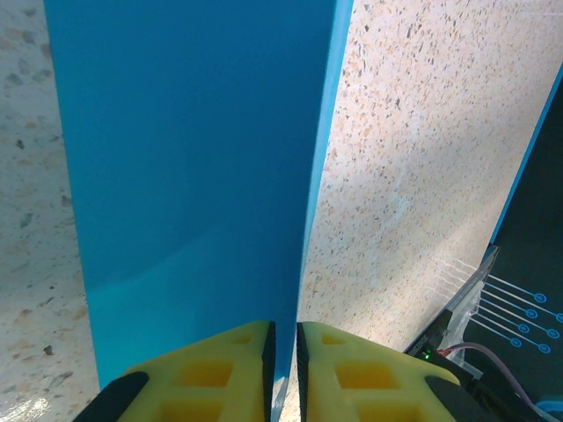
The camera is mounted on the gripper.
1. The paper at pixel <194, 158> is how far from the camera? In millimeters, please. No need to be exact.
100
2. Distance of the spot at <557, 170> relative to the paper at pixel <194, 158>? In millimeters, please. No need to be exact.
621
3. The spot at <157, 182> and the spot at <354, 287>: how much farther off is the second one? In millimeters, please. No need to be exact.
126
